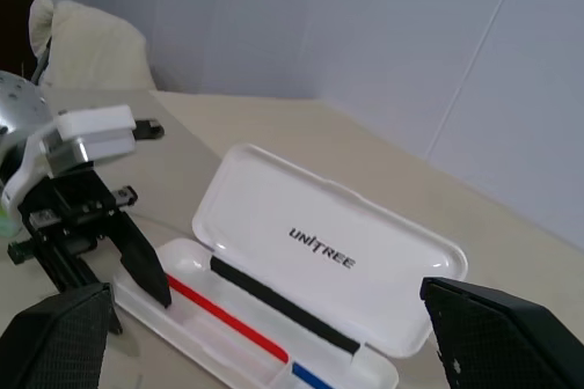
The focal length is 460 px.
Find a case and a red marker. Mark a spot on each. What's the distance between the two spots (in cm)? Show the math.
Case: at (343, 263), depth: about 32.1 cm
Red marker: at (175, 284), depth: about 33.5 cm
Offset across the image: about 12.1 cm
Depth offset = 33.5 - 32.1 = 1.4 cm
Straight-line distance = sqrt(offset across the image^2 + depth offset^2) = sqrt(12.1^2 + 1.4^2) = 12.2 cm
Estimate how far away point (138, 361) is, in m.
0.29
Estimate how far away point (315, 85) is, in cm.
81.2
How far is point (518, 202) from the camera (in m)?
0.64
